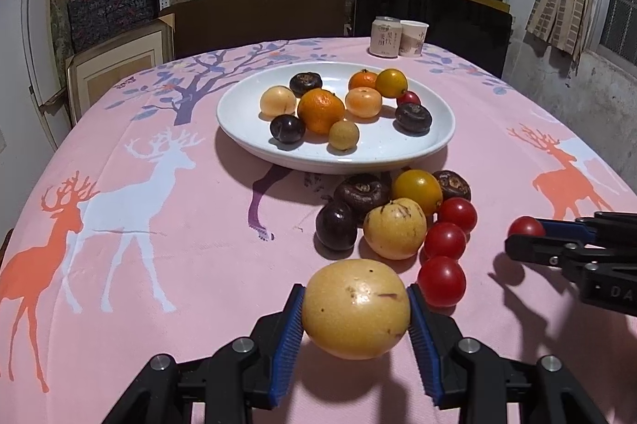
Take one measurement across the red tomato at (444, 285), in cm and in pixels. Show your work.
Physical size ≈ 3.1 cm
Opposite edges: (430, 258), (454, 305)
Size in the image = √((454 - 430)² + (305 - 258)²) = 53 px
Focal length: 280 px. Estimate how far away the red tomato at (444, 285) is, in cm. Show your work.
Distance from the camera = focal length · physical size / size in the image = 280 · 3.1 / 53 = 16.4 cm
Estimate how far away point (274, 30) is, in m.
1.075
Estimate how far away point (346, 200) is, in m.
0.205
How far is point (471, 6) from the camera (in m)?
1.125
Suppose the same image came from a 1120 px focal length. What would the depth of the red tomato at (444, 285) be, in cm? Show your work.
Distance from the camera = focal length · physical size / size in the image = 1120 · 3.1 / 53 = 65.5 cm
